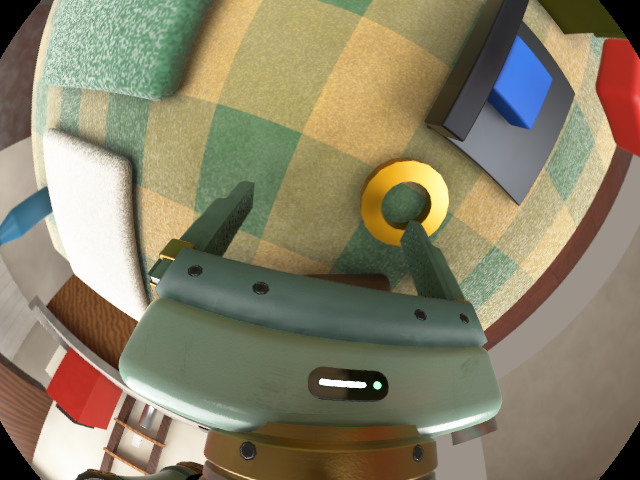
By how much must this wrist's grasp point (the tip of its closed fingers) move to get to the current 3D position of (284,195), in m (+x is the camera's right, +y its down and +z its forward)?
(-0.040, -0.021, 0.042)

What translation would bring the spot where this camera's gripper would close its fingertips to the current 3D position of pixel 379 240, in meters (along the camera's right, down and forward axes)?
(0.050, 0.020, 0.061)

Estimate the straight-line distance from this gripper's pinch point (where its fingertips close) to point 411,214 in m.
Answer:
0.088

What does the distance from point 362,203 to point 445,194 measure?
0.243 ft

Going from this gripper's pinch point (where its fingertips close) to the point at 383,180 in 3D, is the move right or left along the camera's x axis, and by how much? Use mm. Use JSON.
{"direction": "right", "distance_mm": 41}

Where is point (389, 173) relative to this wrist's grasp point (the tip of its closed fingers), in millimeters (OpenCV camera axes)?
(46, -33, 10)

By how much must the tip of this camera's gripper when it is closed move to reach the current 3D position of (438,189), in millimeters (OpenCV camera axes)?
(91, -23, 13)

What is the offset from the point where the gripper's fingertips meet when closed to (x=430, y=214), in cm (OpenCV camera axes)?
(8.9, -0.3, 2.6)

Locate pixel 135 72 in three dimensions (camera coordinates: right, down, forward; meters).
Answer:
(-0.151, -0.137, 0.098)

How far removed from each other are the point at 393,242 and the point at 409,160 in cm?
7.6

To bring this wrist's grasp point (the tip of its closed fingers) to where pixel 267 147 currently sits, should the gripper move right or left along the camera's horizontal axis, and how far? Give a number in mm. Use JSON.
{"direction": "left", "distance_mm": 52}

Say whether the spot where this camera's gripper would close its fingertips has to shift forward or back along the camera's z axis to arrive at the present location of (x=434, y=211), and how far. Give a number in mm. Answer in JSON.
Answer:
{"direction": "forward", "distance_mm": 24}

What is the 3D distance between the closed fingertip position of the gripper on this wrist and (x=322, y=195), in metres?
0.045

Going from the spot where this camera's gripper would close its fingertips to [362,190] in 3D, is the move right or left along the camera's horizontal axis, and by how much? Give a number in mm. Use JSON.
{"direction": "right", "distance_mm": 27}

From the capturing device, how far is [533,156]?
0.129 metres

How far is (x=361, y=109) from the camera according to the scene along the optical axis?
0.488 ft

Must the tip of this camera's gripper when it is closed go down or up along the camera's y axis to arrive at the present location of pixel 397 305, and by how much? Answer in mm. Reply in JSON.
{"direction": "down", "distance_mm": 40}

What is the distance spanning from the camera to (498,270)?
224mm

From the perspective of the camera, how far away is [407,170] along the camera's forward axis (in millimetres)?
159

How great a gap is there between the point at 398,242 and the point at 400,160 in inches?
2.95
